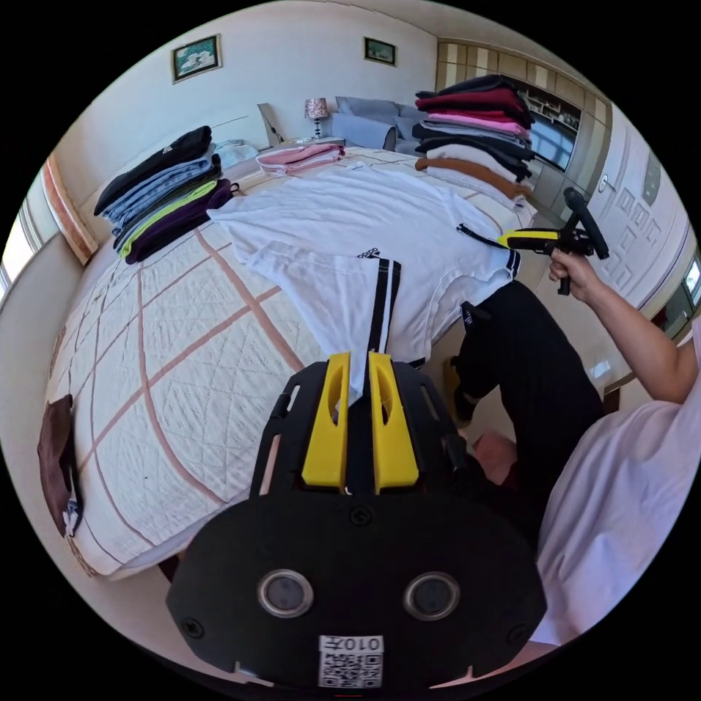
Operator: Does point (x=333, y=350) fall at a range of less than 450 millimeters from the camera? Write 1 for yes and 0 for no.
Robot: 1
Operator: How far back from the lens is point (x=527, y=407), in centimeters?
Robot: It's about 26.6 centimeters away.
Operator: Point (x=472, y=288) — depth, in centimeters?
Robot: It's roughly 31.3 centimeters from the lens.
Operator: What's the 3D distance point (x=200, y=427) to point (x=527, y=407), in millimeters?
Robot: Approximately 473 millimeters.
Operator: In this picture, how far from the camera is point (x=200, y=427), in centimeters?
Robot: The camera is 17.4 centimeters from point (x=200, y=427).
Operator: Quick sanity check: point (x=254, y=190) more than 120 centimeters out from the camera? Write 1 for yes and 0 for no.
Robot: 0
